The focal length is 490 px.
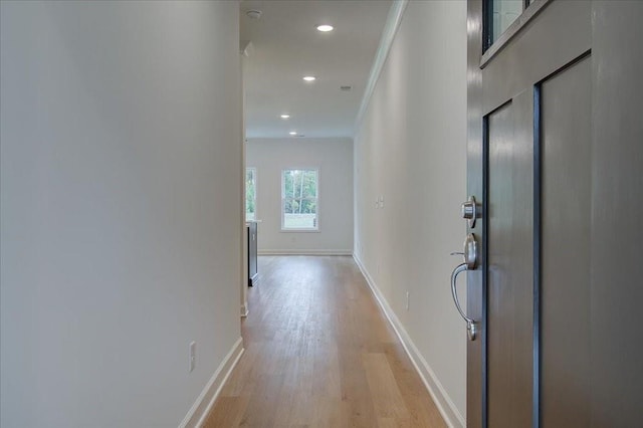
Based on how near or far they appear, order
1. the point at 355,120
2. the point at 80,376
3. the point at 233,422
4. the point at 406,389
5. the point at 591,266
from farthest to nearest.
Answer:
the point at 355,120 > the point at 406,389 > the point at 233,422 > the point at 80,376 > the point at 591,266

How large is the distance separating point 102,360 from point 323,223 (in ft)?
32.9

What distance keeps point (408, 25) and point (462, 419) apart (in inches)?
102

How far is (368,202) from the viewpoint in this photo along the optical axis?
707 centimetres

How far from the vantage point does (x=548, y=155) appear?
2.64 feet

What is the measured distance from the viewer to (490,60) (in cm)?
105

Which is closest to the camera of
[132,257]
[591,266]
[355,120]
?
[591,266]

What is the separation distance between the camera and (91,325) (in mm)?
1284

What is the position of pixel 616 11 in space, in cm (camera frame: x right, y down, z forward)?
(34, -23, 57)

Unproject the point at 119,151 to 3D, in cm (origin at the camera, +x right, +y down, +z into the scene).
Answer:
(-60, -19, 145)

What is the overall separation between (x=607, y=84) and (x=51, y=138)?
3.52 ft

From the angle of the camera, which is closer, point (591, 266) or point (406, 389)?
point (591, 266)

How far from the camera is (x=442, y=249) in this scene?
249cm

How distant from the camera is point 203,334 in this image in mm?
2447

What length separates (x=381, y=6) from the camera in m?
3.83

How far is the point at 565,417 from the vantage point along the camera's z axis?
0.74m

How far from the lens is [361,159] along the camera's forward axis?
837 cm

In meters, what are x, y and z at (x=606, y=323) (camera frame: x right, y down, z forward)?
(0.34, 0.13, 0.59)

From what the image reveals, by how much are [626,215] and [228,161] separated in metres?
2.70

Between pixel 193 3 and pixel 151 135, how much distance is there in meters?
0.90

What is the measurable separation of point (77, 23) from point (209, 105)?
1.37 m

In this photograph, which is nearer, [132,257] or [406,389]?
[132,257]

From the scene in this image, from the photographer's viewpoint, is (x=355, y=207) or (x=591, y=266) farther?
(x=355, y=207)
